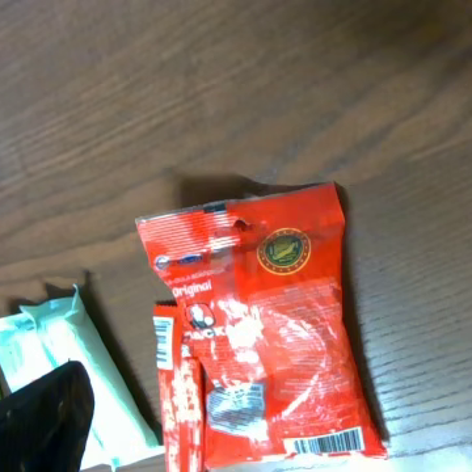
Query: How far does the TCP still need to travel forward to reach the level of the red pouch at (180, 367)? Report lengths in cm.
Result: 13.8 cm
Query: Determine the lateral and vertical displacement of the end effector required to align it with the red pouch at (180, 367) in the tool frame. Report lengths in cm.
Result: 7.3 cm left and 11.8 cm down
